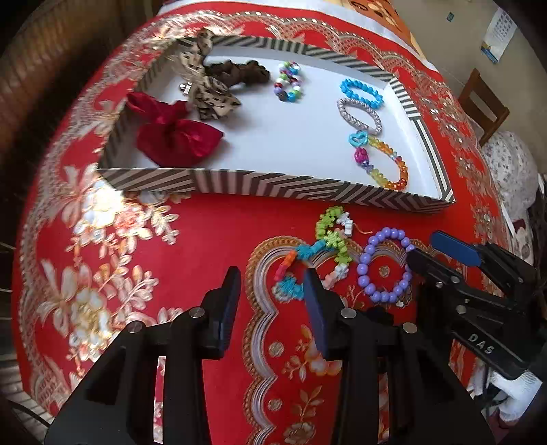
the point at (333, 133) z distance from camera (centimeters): 19.8
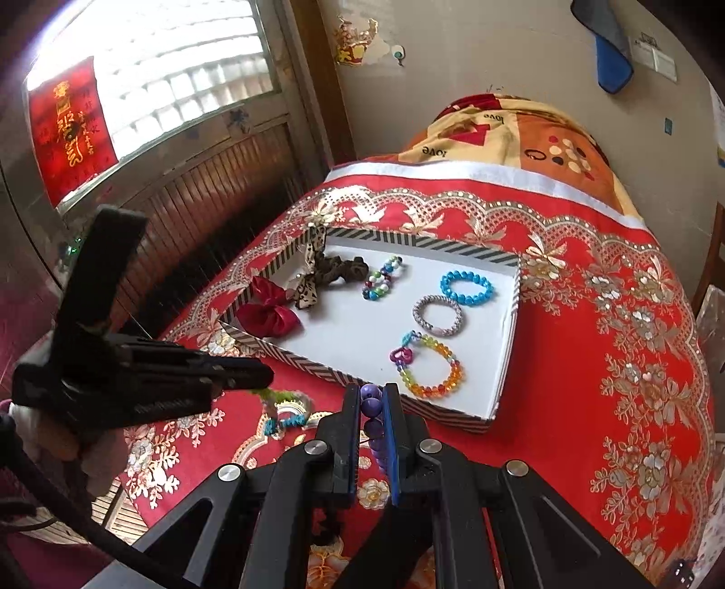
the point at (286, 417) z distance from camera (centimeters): 25.8
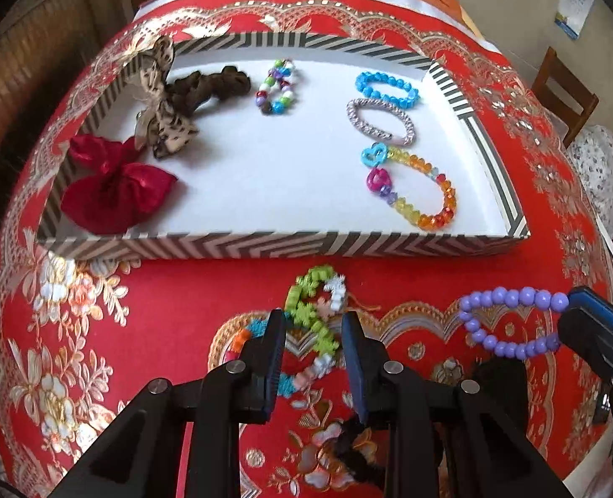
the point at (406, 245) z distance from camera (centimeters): 13.1
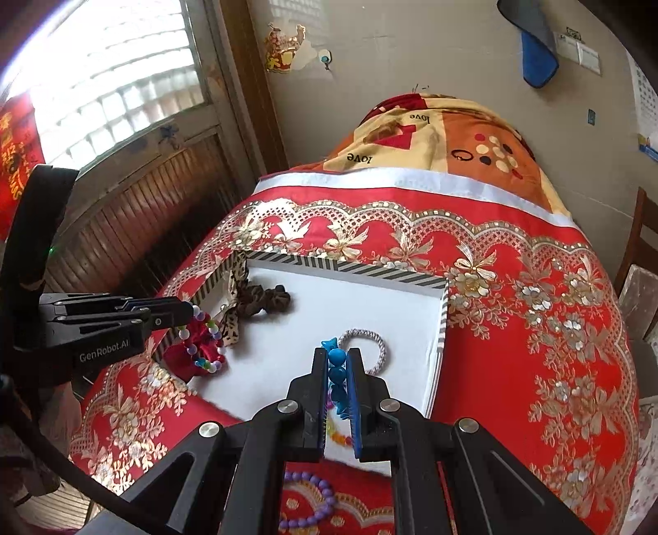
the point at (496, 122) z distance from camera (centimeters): 43.4
